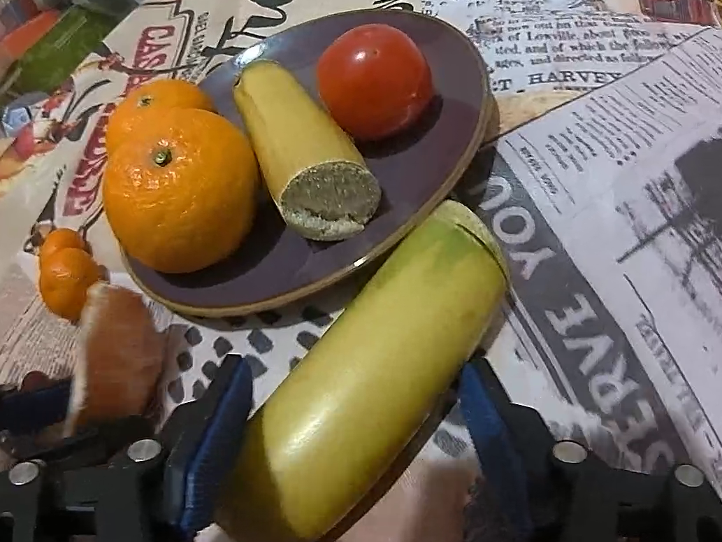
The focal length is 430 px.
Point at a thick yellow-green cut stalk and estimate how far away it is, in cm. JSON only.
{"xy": [329, 431], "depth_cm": 9.7}
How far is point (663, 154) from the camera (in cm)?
13.4
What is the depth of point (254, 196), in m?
0.161
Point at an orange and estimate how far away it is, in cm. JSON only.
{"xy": [182, 182], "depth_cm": 14.0}
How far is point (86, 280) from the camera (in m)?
0.189
